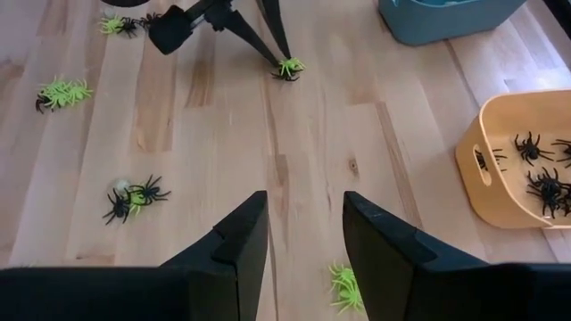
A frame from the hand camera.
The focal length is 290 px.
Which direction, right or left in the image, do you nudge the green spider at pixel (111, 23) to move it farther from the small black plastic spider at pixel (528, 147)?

left

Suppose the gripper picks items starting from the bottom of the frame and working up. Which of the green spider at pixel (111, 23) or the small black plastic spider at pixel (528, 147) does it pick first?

the small black plastic spider

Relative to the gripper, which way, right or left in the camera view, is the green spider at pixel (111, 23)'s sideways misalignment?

left

